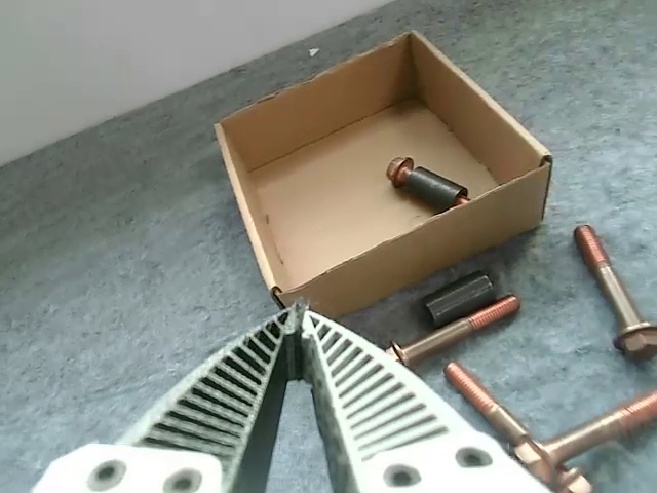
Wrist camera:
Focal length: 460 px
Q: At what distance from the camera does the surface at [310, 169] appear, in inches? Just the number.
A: 13.3
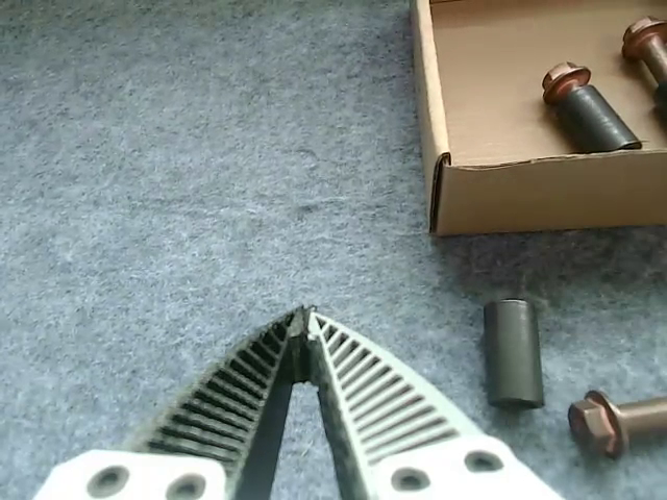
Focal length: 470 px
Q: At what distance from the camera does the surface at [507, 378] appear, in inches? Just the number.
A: 6.0
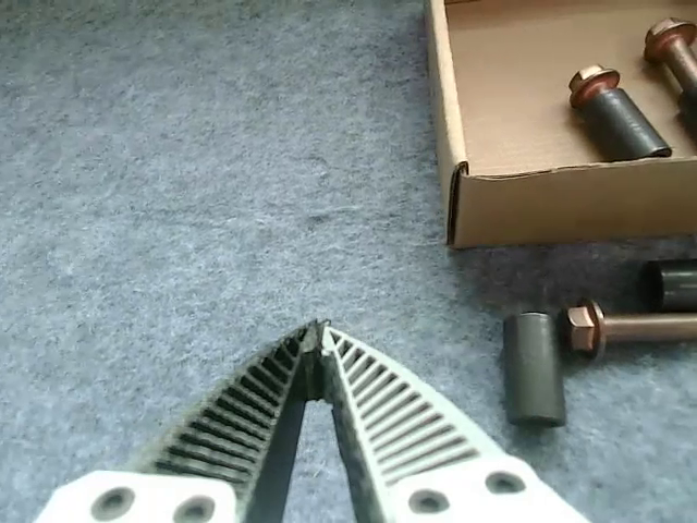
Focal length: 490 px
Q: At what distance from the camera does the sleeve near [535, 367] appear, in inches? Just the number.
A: 6.2
